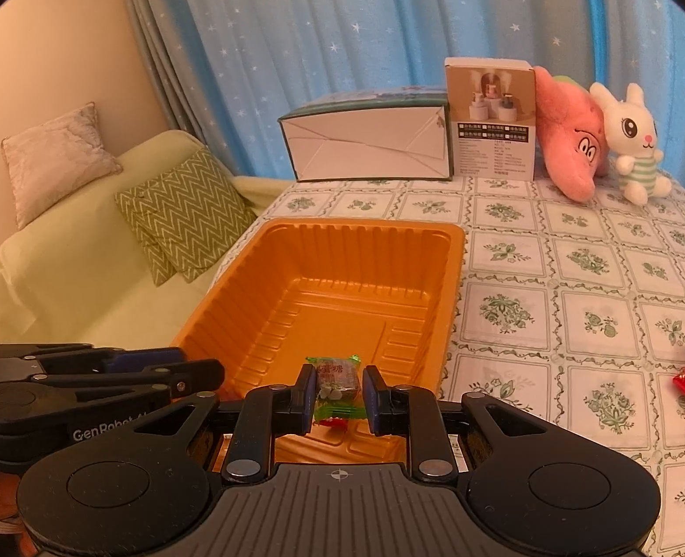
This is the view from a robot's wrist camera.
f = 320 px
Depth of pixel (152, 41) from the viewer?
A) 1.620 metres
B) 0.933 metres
B
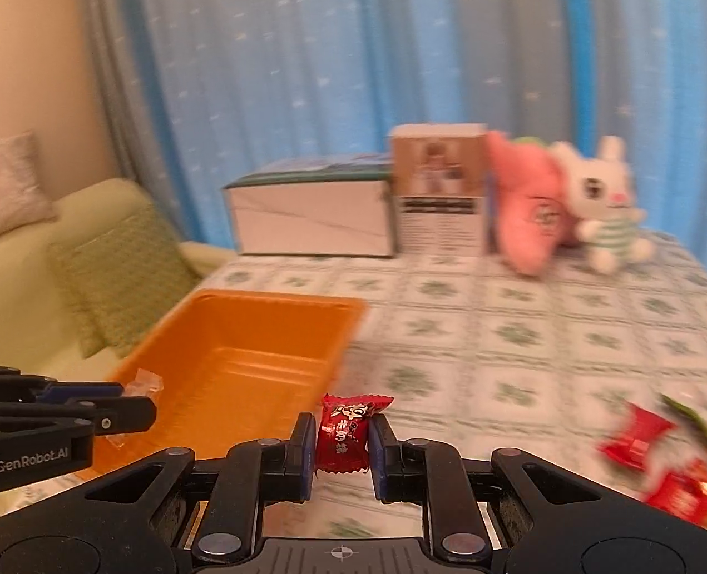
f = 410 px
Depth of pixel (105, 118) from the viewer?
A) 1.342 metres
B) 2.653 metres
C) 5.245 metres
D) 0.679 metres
A
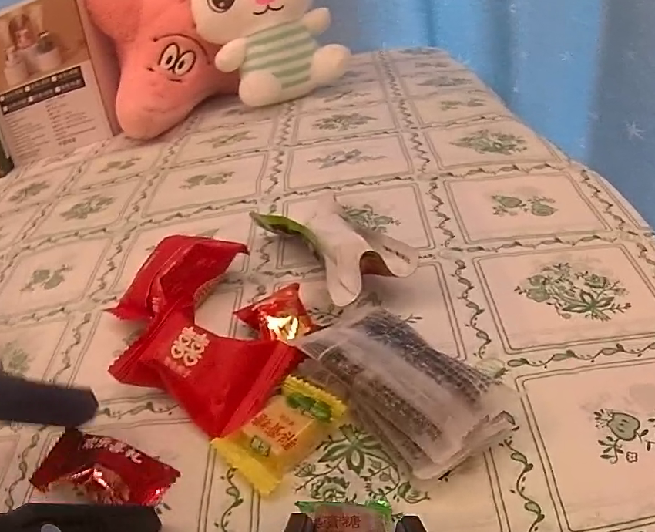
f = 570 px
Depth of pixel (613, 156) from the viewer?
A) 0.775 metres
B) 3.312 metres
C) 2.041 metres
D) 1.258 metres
A
